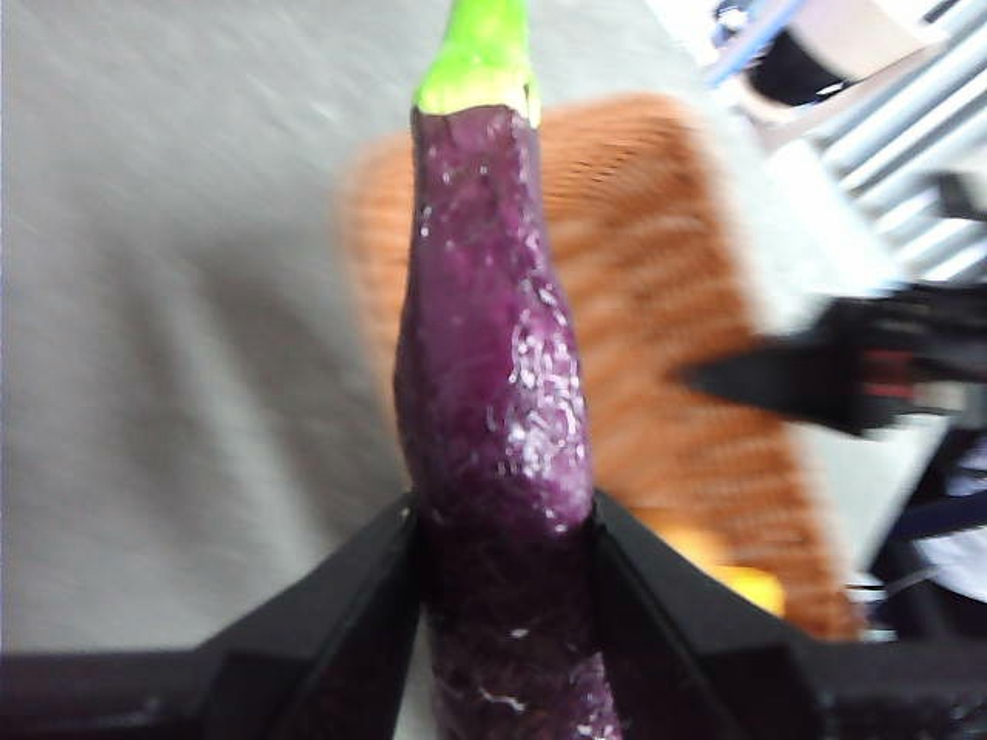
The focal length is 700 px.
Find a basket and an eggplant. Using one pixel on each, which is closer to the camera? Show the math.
Basket: at (645, 269), depth ≈ 41.3 cm
Eggplant: at (488, 389), depth ≈ 10.3 cm
Comparison: 10.3 < 41.3
Answer: eggplant
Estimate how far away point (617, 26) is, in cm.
81.2
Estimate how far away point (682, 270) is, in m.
0.395
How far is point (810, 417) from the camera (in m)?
0.320
